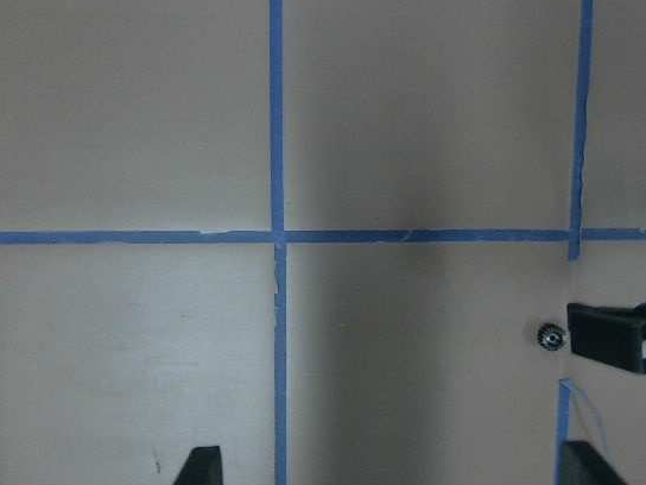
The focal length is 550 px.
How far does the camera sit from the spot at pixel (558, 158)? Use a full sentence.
The spot at pixel (558, 158) has a depth from the camera of 44.1 centimeters.
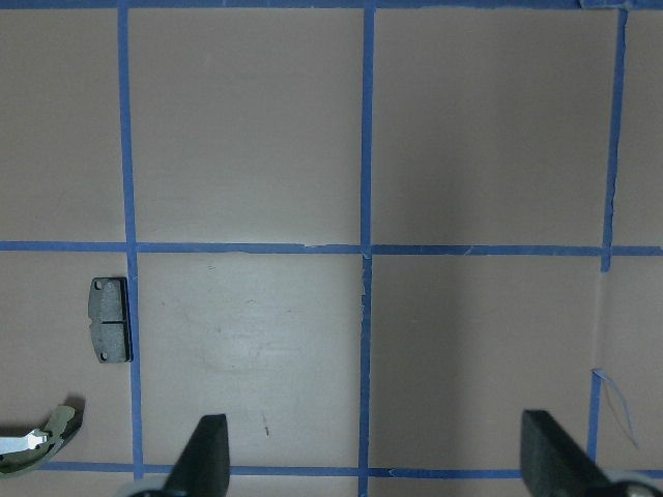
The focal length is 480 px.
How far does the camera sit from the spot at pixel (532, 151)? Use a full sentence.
The spot at pixel (532, 151) has a depth from the camera of 47.6 centimeters.
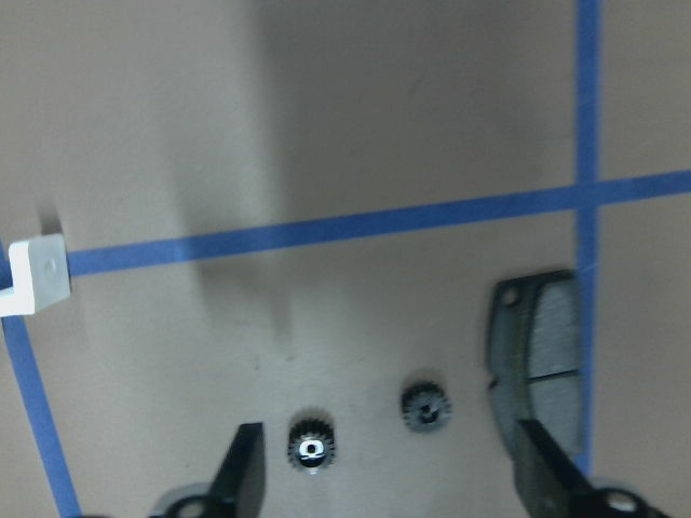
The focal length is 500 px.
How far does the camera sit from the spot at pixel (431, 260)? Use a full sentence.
The spot at pixel (431, 260) has a depth from the camera of 21.4 centimeters.
